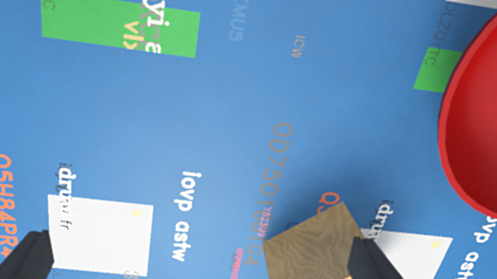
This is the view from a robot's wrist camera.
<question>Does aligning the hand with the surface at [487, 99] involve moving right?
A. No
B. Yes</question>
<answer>B</answer>
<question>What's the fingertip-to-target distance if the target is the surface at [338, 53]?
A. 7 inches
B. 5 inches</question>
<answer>B</answer>
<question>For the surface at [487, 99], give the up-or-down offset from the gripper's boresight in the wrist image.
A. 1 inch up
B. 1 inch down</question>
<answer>A</answer>
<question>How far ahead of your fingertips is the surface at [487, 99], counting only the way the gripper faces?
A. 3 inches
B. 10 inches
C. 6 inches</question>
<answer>A</answer>
